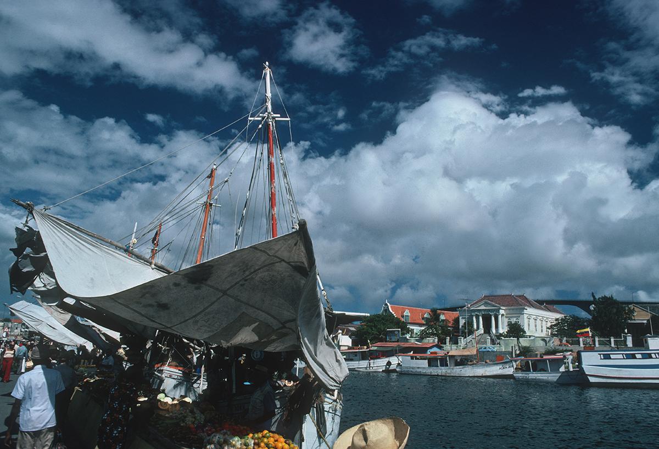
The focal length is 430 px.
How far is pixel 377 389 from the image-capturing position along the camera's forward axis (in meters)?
47.3

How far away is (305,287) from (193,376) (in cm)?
1326

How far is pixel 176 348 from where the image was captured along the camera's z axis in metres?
17.3

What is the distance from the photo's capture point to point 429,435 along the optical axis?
984 inches

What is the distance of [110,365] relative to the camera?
14.9m

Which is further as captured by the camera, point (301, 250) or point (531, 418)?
point (531, 418)

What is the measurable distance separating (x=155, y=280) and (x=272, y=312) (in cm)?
183

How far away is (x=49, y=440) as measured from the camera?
7043 mm

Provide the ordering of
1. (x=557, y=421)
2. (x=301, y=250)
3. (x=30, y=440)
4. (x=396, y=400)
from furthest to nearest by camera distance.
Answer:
1. (x=396, y=400)
2. (x=557, y=421)
3. (x=30, y=440)
4. (x=301, y=250)

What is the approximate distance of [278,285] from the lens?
637 cm

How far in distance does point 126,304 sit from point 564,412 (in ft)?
117

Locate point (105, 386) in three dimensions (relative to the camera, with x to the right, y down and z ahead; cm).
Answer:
(-503, 363, 970)

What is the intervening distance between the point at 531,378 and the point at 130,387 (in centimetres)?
5763

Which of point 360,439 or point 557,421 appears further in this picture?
point 557,421

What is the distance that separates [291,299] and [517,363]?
62.4 m

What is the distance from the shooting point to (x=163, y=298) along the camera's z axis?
6379 mm

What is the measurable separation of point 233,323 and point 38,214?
444cm

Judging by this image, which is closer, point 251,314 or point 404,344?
point 251,314

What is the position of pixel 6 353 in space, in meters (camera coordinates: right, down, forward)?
(-16.44, 6.59, 22.03)

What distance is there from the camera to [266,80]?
1619 cm

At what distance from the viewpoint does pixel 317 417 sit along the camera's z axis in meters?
10.9

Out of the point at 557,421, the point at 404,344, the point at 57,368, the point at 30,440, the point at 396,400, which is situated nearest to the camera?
the point at 30,440

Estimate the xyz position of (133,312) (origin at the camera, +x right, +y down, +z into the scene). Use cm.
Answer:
(-304, 136, 672)
